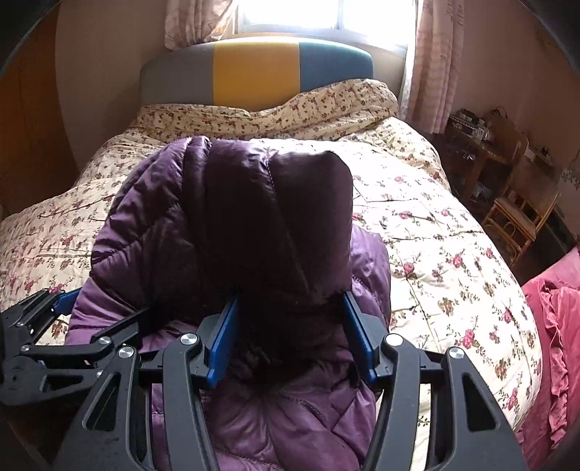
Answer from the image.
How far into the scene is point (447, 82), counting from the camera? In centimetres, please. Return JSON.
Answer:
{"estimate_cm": 75.9}
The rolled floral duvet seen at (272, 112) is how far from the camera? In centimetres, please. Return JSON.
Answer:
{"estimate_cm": 76.4}
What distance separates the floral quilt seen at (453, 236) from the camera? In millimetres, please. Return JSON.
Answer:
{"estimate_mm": 305}
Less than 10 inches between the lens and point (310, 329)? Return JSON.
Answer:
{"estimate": true}
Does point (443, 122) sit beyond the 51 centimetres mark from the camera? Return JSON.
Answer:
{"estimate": true}
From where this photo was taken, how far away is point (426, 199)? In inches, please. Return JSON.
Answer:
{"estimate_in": 14.6}
